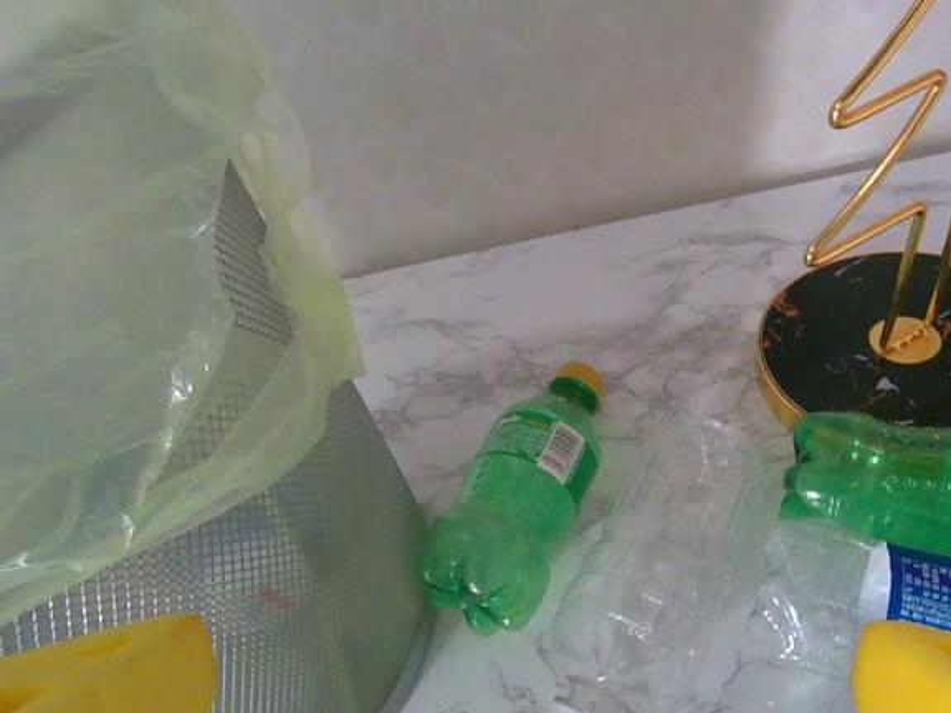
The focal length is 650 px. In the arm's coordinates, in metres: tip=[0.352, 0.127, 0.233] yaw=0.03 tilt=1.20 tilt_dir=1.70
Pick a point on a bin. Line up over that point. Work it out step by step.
Bin: pixel (280, 546)
Spot straight below the gripper: below the image
Gap right in the image: about -0.107 m
Gap up in the image: about 0.075 m
Image right, in the arm's axes = (cos(yaw), sin(yaw)) = (cos(0.03), sin(0.03)) = (1.000, 0.030)
Image up, in the arm's axes = (-sin(yaw), cos(yaw)) = (-0.030, 1.000)
Move = gap right * image right + gap up * image up = -0.107 * (1.000, 0.030) + 0.075 * (-0.030, 1.000) = (-0.109, 0.072) m
New position = tip + move = (0.352, 0.127) + (-0.109, 0.072) = (0.243, 0.199) m
Length of the move = sqrt((-0.109)^2 + 0.072^2) = 0.131 m
Lined up to begin with (within 0.02 m)? 0.131 >= 0.02, so no
